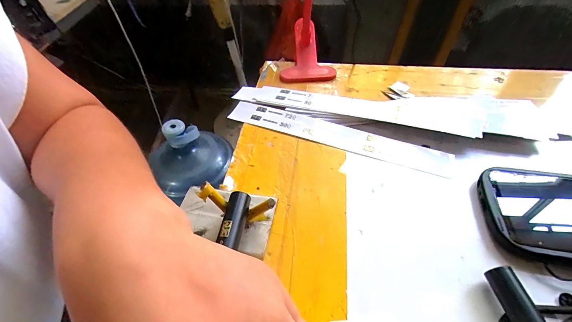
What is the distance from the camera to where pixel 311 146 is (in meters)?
0.29

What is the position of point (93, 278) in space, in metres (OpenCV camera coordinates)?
(-0.076, 0.046, 0.110)

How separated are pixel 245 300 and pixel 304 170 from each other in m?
0.16

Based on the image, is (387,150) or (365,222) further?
(387,150)

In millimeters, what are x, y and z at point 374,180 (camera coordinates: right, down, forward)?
(81, 18, 257)

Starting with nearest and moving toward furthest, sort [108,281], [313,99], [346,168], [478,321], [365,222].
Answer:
[108,281]
[478,321]
[365,222]
[346,168]
[313,99]

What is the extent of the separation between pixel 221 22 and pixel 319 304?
104.6 cm

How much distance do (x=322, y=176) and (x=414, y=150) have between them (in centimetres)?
9.7

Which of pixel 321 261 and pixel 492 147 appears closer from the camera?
pixel 321 261

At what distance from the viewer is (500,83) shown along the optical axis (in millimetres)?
346

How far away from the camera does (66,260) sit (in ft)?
0.38

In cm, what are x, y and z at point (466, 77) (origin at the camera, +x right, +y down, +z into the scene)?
(22.9, -10.6, 35.6)

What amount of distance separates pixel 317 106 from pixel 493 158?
18.6 cm

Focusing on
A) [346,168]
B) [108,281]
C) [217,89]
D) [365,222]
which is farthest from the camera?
[217,89]

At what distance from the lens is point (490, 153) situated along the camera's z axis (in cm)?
27.7

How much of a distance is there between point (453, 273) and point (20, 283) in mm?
293

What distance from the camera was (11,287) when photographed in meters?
0.17

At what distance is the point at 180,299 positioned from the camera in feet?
0.38

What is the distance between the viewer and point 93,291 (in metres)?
0.11

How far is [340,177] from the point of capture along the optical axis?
0.866ft

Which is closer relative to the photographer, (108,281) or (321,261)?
(108,281)

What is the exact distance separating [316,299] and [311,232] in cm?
5.0

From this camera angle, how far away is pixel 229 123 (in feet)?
4.42
